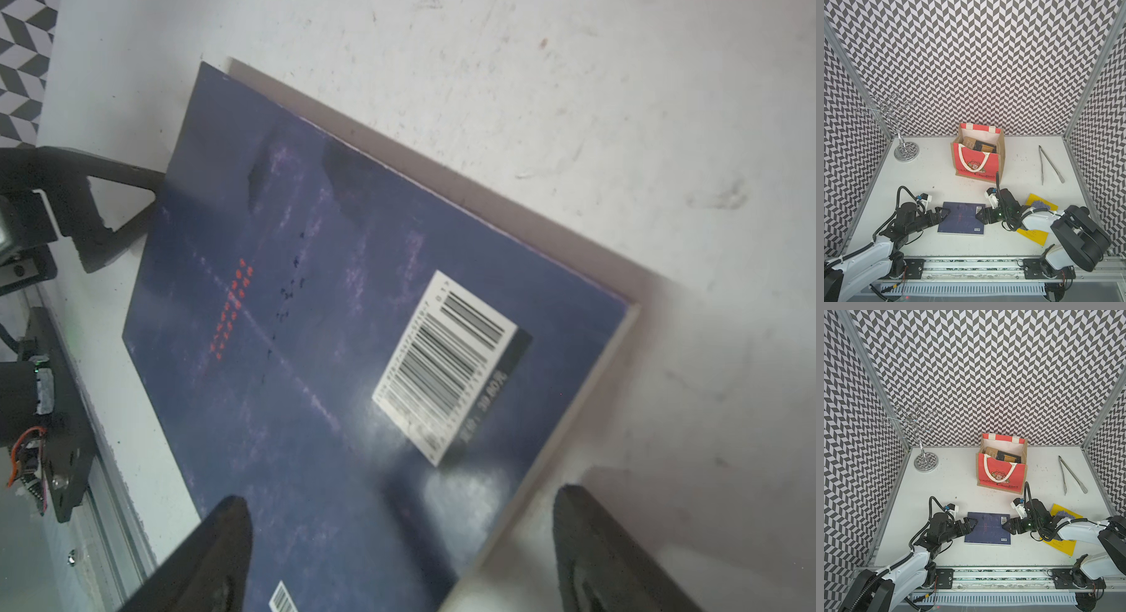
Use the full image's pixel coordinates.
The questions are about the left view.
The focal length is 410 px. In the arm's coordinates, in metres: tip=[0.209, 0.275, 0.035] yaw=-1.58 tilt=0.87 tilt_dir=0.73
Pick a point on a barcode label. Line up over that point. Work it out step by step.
Barcode label: at (449, 364)
Where the gripper would land: (408, 494)
Error right in the picture ≈ 0.013 m
Error up in the picture ≈ 0.031 m
Picture right, in the arm's axes = (cos(yaw), sin(yaw)) = (cos(-1.58), sin(-1.58)) = (-0.009, -1.000)
Picture up, in the arm's axes = (-sin(yaw), cos(yaw)) = (1.000, -0.009)
Move = error right × picture right + error up × picture up = 0.013 × (-0.009, -1.000) + 0.031 × (1.000, -0.009) = (0.031, -0.013) m
New position = tip + move = (0.209, 0.275) + (0.031, -0.013) = (0.240, 0.262) m
Length of the move = √(0.031² + (-0.013)²) = 0.034 m
Lined up before the move (within 0.02 m)? 0.034 ≥ 0.02, so no
